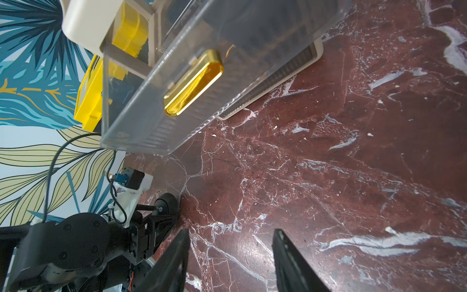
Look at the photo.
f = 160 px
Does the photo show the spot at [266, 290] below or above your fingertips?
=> below
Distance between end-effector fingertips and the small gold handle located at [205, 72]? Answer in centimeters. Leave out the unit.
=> 8.9
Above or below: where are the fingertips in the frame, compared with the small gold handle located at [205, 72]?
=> below
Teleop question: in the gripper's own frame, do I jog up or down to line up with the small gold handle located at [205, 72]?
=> up
